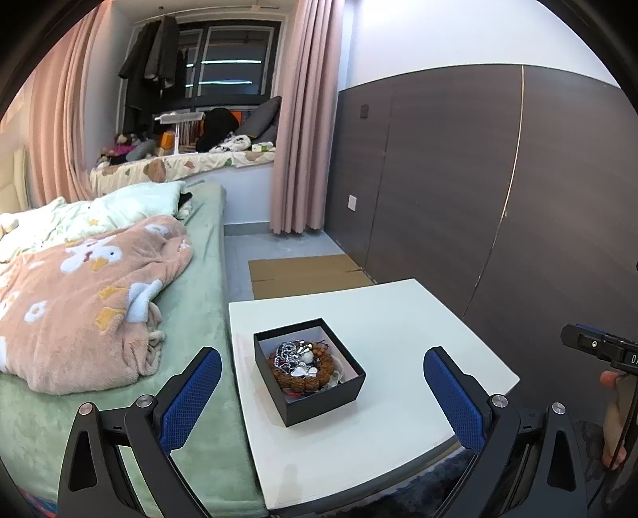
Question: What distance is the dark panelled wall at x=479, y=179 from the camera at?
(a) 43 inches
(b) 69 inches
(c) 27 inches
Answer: (c)

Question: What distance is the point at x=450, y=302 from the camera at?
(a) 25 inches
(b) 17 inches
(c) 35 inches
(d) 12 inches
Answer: (c)

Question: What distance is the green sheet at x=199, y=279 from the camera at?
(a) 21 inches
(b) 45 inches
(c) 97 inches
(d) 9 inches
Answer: (a)

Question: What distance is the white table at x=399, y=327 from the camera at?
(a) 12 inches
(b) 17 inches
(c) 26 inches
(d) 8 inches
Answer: (b)

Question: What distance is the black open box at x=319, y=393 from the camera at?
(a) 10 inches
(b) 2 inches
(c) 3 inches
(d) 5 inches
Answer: (a)

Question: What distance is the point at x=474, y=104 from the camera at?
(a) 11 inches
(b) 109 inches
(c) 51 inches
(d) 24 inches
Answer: (d)

